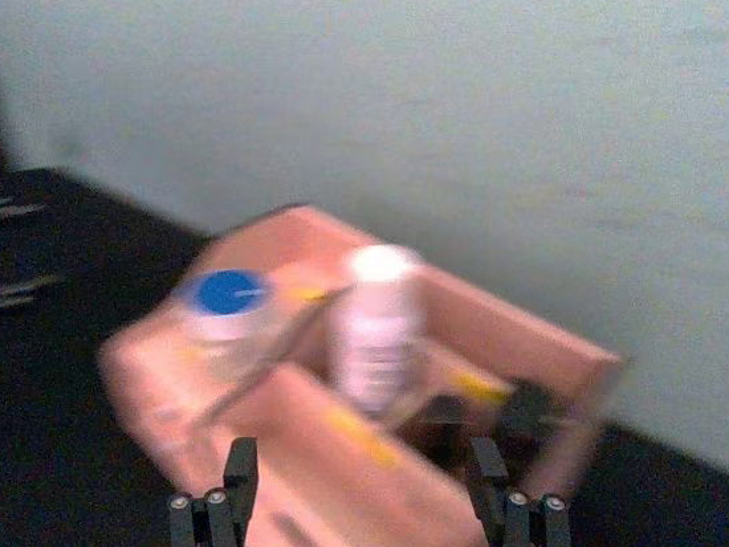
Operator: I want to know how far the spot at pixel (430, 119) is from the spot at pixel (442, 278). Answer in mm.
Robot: approximately 134 mm
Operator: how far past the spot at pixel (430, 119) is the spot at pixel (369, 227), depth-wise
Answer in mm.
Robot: approximately 89 mm
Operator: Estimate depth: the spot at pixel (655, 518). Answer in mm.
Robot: approximately 365 mm
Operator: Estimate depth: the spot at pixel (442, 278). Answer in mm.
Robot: approximately 364 mm
